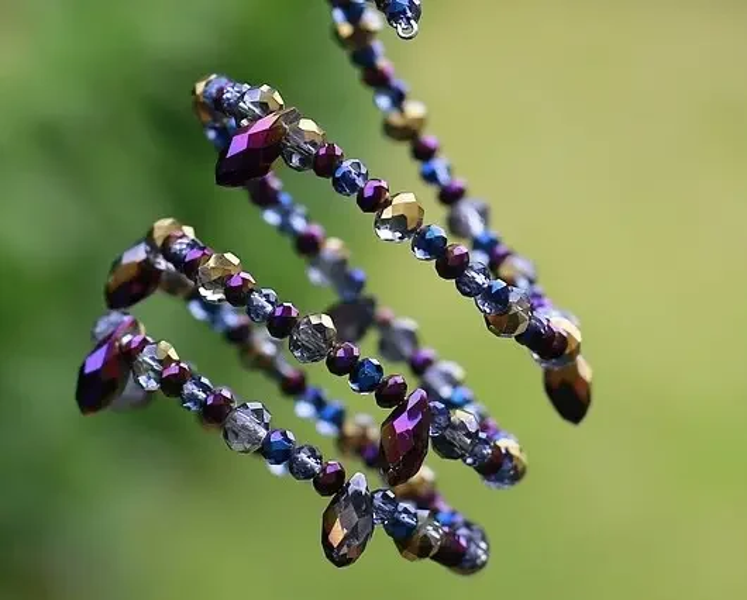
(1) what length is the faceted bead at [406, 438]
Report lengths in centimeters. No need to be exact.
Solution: 1 cm
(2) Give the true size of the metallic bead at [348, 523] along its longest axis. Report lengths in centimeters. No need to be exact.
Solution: 1 cm
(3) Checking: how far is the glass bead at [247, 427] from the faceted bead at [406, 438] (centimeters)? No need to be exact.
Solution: 2 cm
